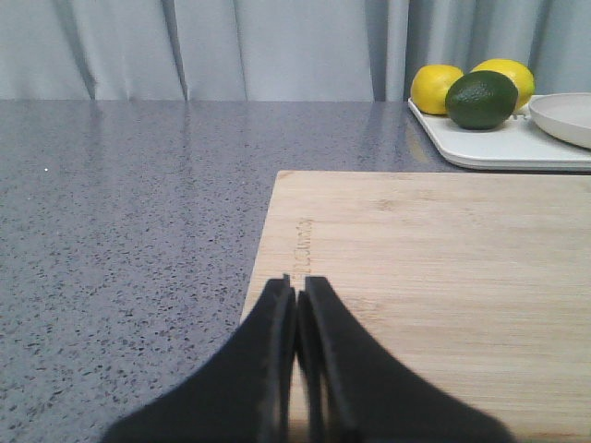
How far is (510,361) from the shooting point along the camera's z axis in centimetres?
18.6

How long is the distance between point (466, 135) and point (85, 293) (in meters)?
0.416

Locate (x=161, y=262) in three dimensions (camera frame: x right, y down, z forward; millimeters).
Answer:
(-83, 38, 280)

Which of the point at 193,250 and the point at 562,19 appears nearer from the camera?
the point at 193,250

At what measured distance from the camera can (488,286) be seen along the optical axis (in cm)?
23.1

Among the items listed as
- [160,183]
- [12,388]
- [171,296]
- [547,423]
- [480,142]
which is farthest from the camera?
[480,142]

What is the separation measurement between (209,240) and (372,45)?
46.5 cm

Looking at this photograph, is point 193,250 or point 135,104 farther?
point 135,104

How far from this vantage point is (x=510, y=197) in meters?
0.325

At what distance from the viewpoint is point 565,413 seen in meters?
0.163

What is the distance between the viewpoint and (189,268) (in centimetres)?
27.5

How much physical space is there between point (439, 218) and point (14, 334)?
0.249 meters

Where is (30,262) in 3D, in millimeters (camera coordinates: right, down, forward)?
(-164, 38, 281)

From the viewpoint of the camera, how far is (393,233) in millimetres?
279

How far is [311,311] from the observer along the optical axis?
10.1 centimetres

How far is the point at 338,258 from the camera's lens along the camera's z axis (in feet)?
0.834

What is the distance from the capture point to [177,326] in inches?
8.95

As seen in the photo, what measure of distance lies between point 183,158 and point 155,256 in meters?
0.186

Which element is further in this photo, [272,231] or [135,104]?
[135,104]

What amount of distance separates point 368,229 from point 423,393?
220mm

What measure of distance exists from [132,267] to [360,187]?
0.558 ft

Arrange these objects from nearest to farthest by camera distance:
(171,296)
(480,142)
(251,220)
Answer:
(171,296), (251,220), (480,142)

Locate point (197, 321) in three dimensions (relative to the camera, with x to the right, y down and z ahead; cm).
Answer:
(-5.0, 6.1, 23.0)
